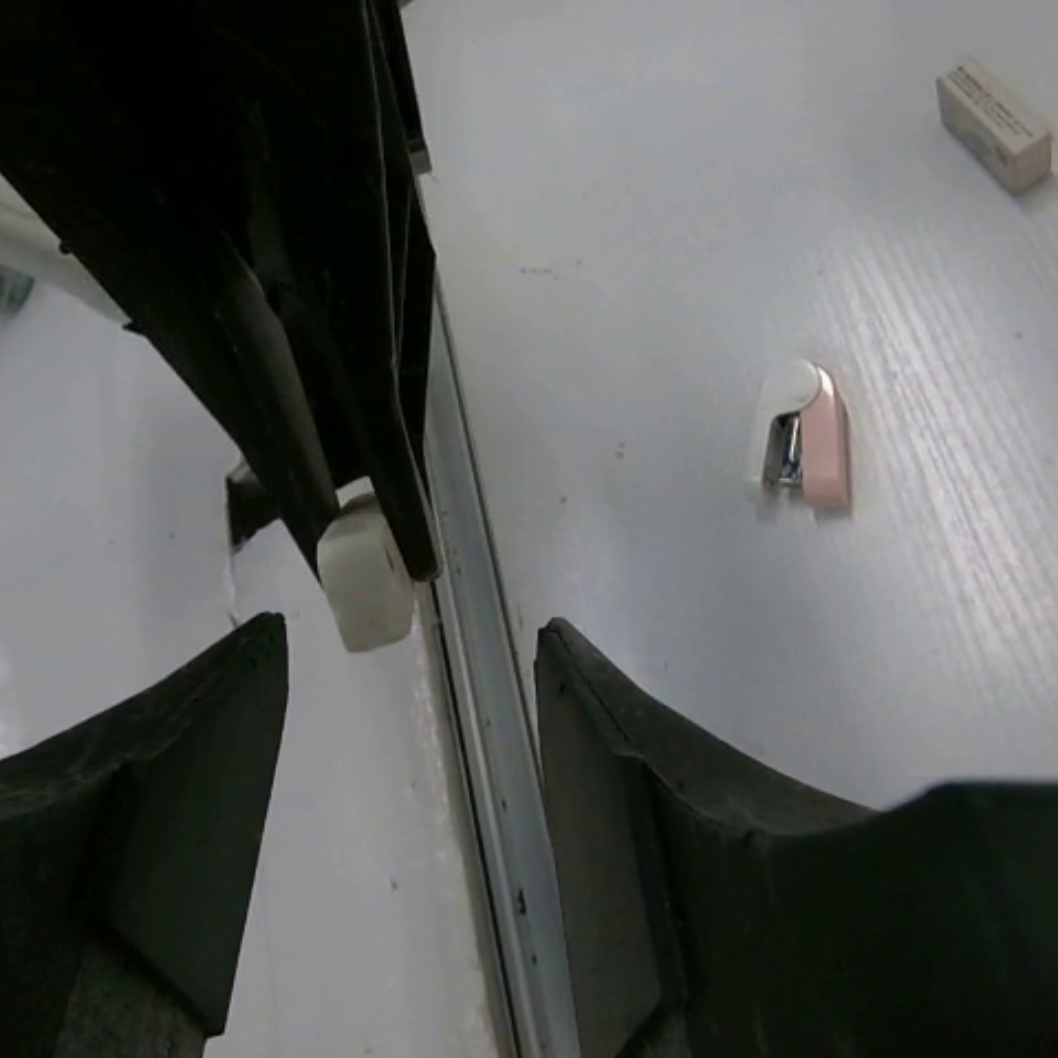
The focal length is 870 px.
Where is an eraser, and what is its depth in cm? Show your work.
Pixel: (984, 115)
Edges: (943, 74), (1044, 176)
Apparent span = sqrt((1044 - 943)^2 + (176 - 74)^2) = 144 px
Physical span ≈ 6.1 cm
Depth = focal length * physical span / apparent span = 870 * 6.1 / 144 = 36.9 cm
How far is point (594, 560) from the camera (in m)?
0.448
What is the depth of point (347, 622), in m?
0.149
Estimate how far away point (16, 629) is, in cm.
72.8
